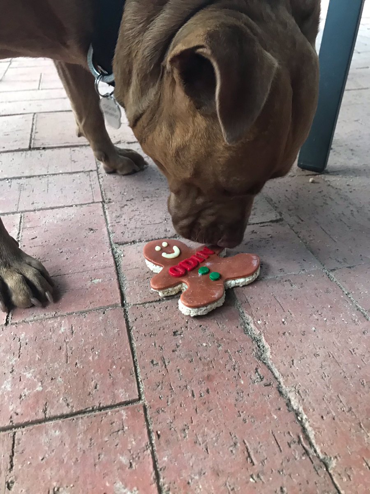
### Could you estimate how far the gingerbread man cookie at 197,273 is from the camera?
It's 616mm away.

### Could you estimate how far the metal dog tag at 111,111 is from the camera?
It's 692mm away.

### Could you estimate how far pixel 79,145 is from the camera?
It's 910mm away.

### Could you estimate how far pixel 191,118 is from the camera?
It's 522mm away.

